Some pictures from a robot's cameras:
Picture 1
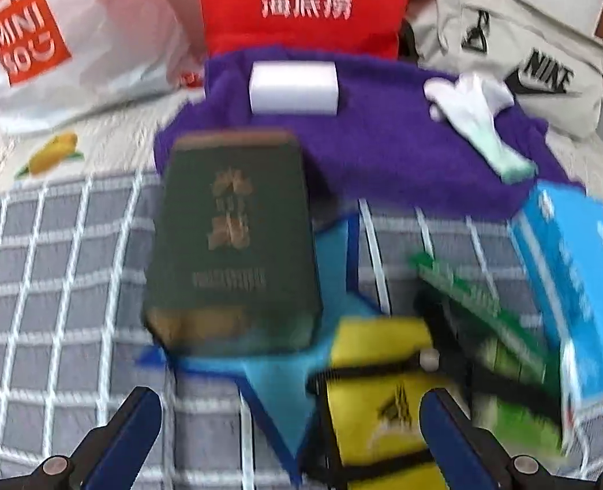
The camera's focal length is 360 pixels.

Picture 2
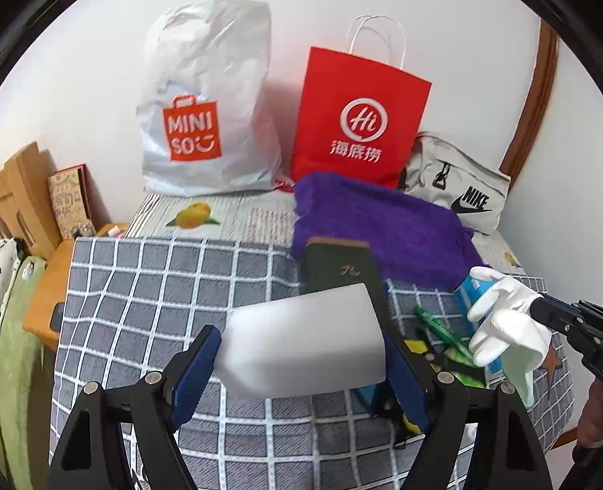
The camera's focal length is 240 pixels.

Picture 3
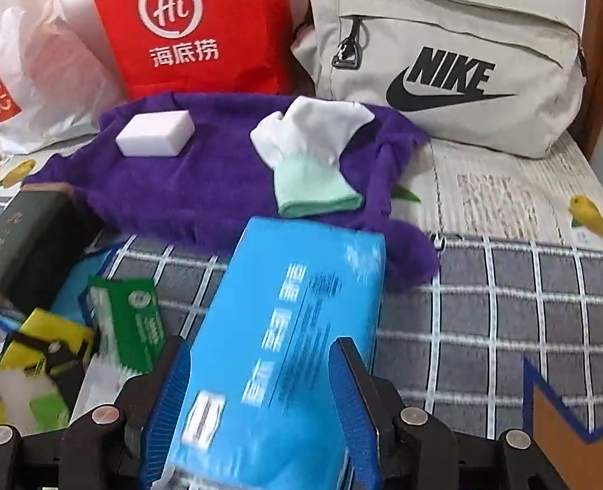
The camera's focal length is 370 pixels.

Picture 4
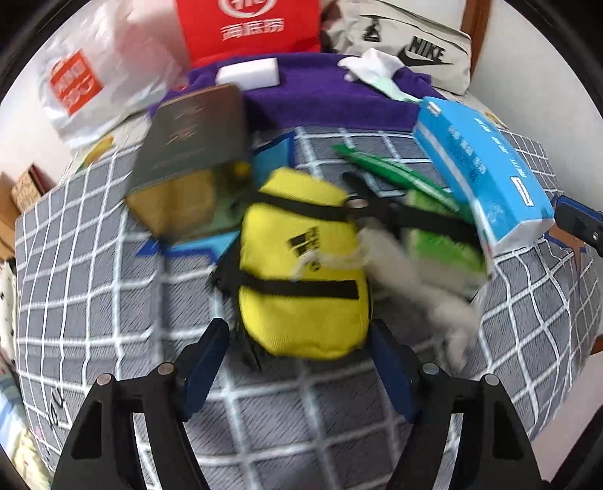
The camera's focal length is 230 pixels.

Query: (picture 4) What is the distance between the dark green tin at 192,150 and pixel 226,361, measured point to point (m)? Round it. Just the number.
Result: 0.12
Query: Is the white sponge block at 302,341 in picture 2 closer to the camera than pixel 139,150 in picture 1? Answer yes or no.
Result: yes
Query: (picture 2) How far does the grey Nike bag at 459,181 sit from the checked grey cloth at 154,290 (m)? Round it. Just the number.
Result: 0.60
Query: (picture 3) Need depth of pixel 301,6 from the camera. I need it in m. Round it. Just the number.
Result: 0.44
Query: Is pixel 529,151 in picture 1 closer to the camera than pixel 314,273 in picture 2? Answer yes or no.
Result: no
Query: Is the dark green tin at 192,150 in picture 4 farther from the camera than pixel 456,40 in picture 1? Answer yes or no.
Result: no
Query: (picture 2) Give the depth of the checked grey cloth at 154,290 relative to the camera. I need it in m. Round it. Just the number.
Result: 0.24
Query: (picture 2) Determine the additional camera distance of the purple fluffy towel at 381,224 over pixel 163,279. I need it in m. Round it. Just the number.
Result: 0.16
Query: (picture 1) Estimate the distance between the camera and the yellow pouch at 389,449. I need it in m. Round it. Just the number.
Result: 0.13
